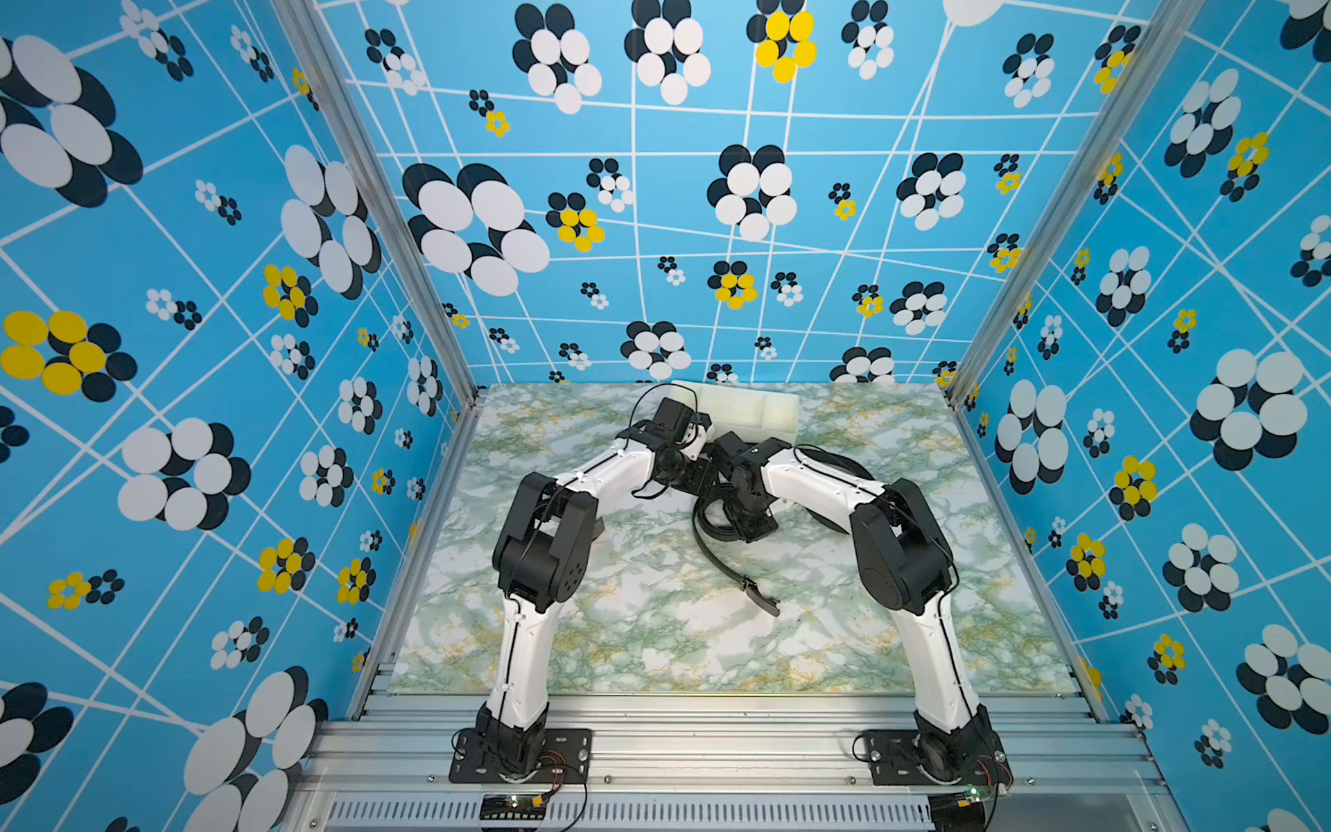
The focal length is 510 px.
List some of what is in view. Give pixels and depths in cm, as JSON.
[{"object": "left green circuit board", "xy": [494, 806], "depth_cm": 73.2}, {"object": "aluminium front frame rail", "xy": [657, 764], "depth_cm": 75.6}]
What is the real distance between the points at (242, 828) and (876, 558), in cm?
85.0
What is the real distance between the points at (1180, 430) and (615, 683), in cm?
90.5
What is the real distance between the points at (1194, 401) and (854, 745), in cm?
66.6
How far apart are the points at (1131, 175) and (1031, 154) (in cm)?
14.4
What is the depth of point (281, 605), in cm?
71.5
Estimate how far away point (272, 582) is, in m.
0.686
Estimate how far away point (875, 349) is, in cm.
117.2
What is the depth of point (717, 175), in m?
0.885
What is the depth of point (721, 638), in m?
0.867
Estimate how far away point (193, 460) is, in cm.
57.2
